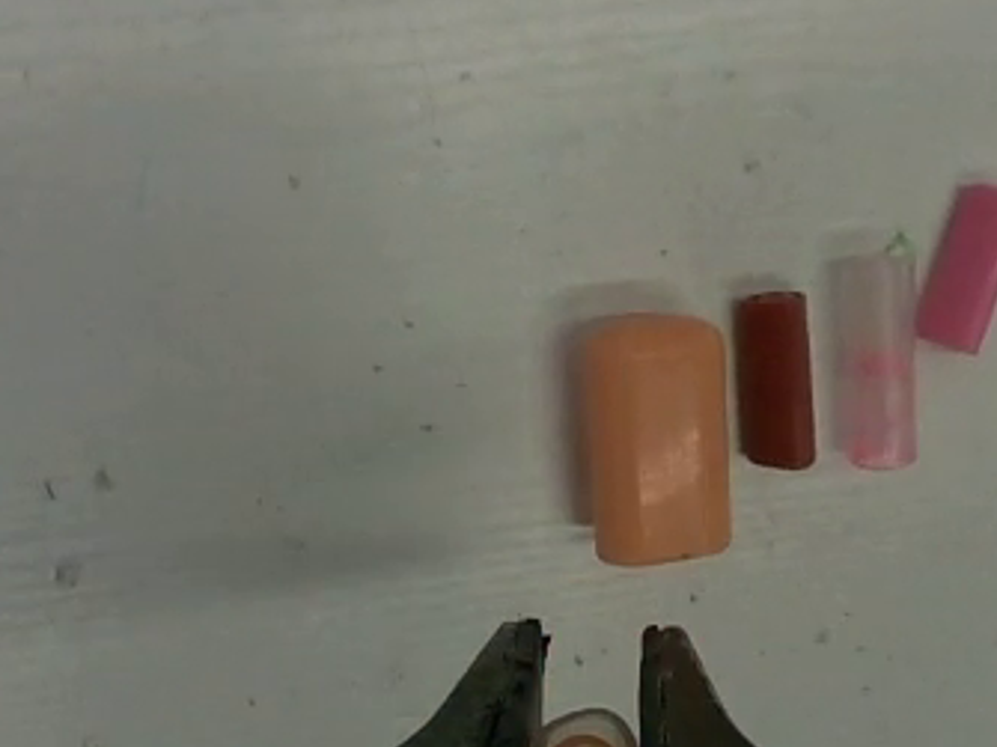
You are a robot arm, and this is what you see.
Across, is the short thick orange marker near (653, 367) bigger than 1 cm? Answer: yes
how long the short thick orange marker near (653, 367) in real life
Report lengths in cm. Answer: 4 cm
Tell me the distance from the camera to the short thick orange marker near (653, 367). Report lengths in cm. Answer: 19 cm
